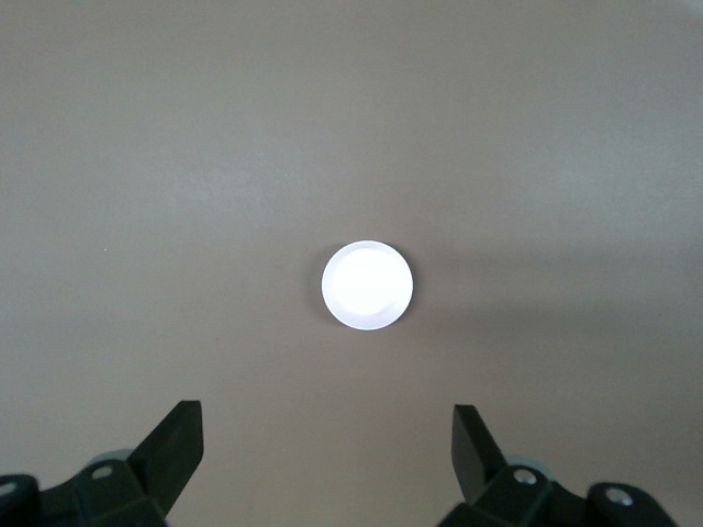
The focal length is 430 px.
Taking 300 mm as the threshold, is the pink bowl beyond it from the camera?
Not in frame.

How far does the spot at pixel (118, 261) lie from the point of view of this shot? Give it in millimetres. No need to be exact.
612

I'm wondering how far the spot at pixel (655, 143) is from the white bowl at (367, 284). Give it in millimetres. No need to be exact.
436

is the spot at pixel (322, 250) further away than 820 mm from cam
No.

